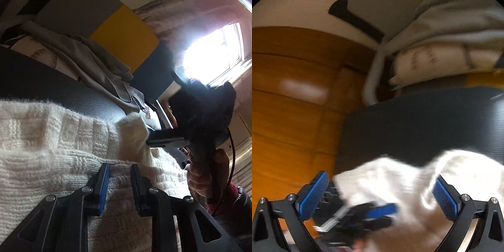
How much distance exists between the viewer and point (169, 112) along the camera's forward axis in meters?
1.33

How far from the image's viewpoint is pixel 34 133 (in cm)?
8.4

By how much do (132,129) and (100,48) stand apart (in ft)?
1.98

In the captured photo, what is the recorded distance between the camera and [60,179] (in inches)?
3.20

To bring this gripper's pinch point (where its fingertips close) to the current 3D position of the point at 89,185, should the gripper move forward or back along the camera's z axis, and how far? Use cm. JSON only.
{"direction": "back", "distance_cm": 4.7}

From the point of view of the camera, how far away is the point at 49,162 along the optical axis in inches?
3.16

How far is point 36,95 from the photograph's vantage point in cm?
13.2

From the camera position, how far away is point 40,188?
6.7cm

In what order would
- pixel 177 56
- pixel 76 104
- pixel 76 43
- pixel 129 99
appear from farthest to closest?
pixel 177 56 > pixel 129 99 > pixel 76 43 > pixel 76 104

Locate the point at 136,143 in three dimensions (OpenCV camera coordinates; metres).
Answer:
(0.014, 0.022, 0.154)

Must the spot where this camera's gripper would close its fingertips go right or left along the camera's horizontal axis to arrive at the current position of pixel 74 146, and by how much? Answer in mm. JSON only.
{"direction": "left", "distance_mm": 43}

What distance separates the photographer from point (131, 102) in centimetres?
65.2

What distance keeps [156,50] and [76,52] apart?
1.908 ft

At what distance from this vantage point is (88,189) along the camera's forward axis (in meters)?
0.07

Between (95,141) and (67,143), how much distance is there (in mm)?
33

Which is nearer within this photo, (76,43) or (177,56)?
(76,43)

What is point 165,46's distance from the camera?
73.3cm

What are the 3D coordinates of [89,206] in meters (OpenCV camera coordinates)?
(-0.023, 0.051, 0.061)

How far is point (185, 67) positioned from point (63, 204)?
155.9 centimetres

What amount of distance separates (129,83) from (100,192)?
809mm

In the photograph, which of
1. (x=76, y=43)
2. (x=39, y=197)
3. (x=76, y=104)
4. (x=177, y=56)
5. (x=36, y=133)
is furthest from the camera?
(x=177, y=56)

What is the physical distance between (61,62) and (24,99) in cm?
35.0

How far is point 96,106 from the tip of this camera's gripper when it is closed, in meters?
0.14

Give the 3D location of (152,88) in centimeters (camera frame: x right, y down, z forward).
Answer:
(21.3, -30.0, 91.7)

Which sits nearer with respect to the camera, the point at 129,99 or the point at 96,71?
the point at 96,71

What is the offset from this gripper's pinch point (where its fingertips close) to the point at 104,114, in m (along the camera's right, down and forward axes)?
(-0.036, -0.068, 0.109)

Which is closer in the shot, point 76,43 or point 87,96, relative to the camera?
point 87,96
